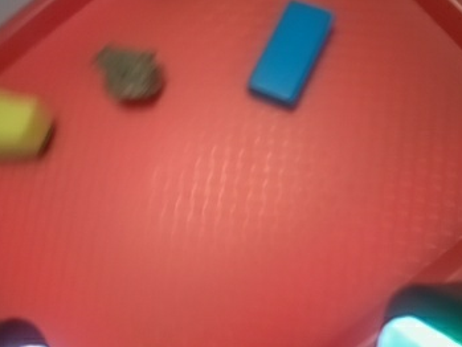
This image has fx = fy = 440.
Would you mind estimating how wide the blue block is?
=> 31 mm
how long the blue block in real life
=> 64 mm
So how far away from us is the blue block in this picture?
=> 256 mm
